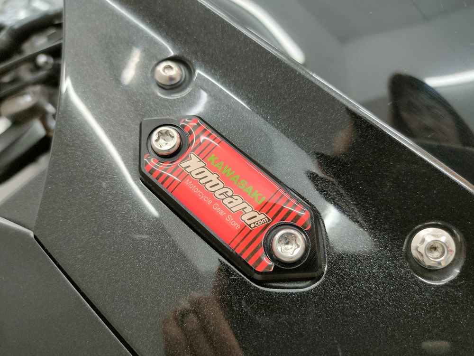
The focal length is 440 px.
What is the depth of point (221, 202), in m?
0.135
